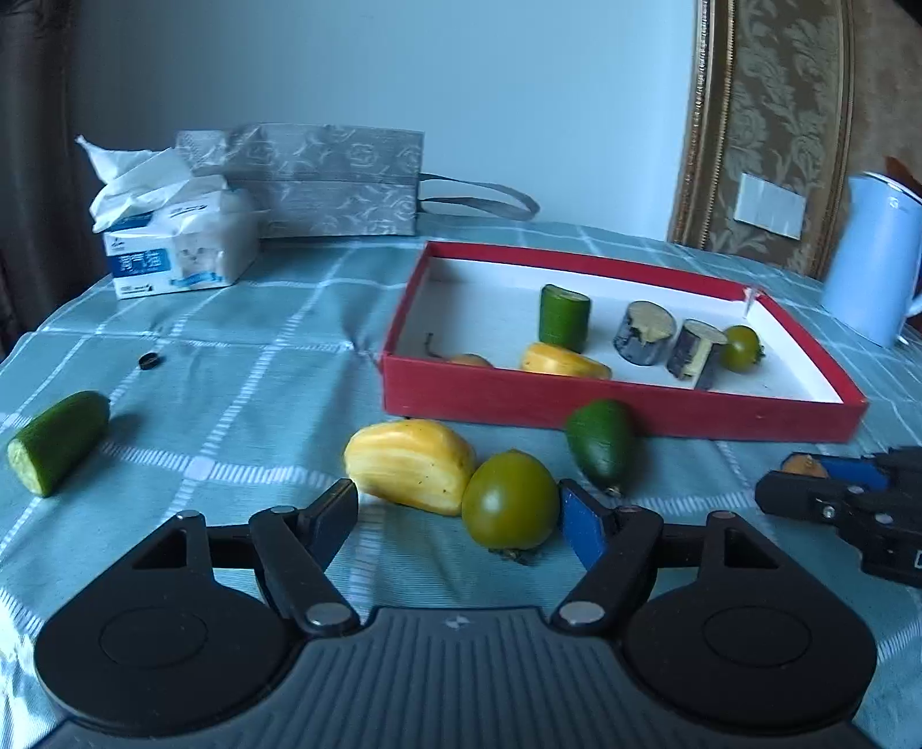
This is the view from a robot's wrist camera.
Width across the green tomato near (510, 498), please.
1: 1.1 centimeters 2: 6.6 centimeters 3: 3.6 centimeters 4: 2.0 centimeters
3
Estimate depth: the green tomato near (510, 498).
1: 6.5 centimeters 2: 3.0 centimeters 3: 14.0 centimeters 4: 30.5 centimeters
3
